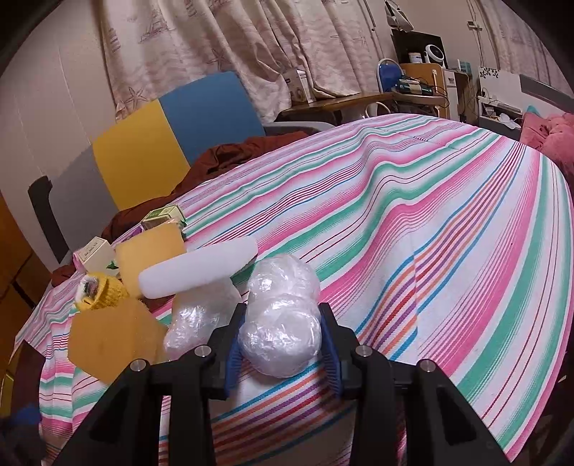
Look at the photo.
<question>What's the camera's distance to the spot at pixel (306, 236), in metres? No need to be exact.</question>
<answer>Roughly 0.19 metres</answer>
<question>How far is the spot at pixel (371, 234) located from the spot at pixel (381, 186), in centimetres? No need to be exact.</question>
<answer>Roughly 6 centimetres</answer>
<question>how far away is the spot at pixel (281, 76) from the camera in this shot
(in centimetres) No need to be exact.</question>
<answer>Roughly 95 centimetres</answer>
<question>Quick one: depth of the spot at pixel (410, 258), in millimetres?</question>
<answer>Roughly 117 millimetres</answer>
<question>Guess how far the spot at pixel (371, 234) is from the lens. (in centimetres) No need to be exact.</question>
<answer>Roughly 16 centimetres</answer>
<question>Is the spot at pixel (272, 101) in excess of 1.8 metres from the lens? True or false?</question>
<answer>False</answer>
